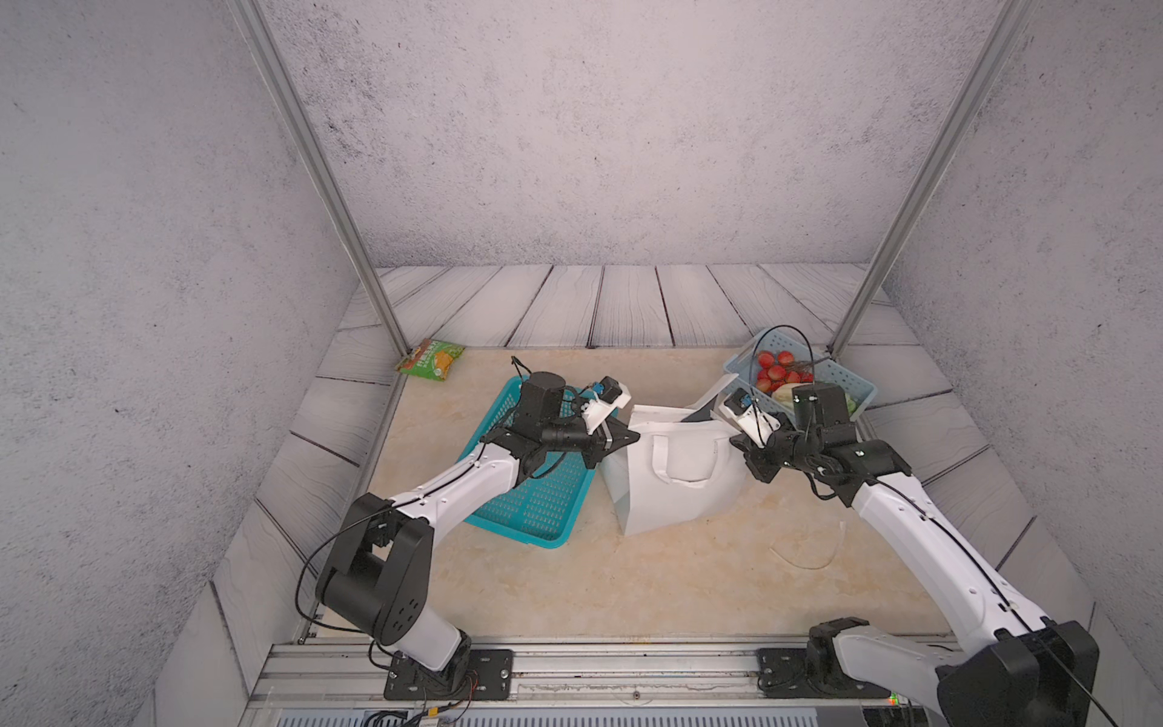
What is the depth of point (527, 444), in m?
0.657
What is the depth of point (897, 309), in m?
1.032
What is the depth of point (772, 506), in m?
0.943
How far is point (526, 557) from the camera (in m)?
0.879
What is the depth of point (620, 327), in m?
1.226
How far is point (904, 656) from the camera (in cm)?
53.7
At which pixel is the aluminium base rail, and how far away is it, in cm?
(652, 670), 76.1 cm
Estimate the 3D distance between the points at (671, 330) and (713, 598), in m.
0.667
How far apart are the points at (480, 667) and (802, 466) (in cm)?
60.1
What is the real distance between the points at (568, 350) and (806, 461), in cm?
74.5
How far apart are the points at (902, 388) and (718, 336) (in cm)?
44.1
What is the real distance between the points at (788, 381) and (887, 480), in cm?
61.6
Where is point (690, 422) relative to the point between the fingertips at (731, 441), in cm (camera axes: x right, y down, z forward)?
-7.6, -3.5, -1.7
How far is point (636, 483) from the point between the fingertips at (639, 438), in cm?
8.5
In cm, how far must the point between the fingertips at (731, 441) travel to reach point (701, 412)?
8.7
